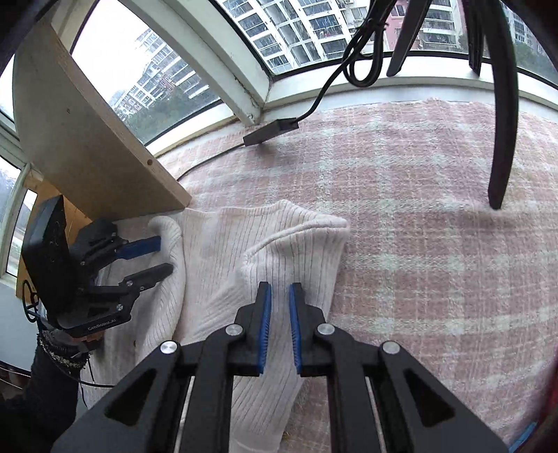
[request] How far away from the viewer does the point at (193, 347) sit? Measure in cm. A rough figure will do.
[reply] Close to 7 cm.
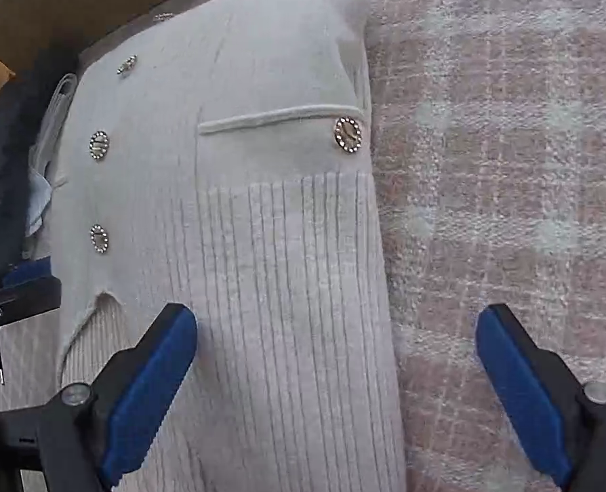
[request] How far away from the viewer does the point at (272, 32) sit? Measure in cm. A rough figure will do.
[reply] Close to 14 cm.
